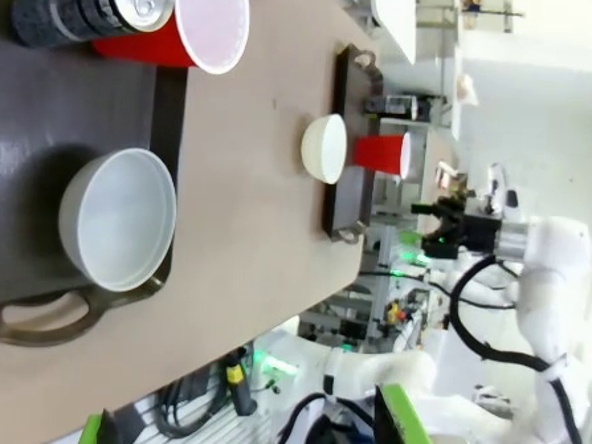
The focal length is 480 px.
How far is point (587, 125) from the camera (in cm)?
391.3
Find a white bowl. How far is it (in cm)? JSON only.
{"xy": [117, 208], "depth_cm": 40.8}
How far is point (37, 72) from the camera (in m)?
0.329
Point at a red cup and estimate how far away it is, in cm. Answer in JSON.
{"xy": [384, 153], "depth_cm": 96.5}
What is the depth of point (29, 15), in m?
0.280
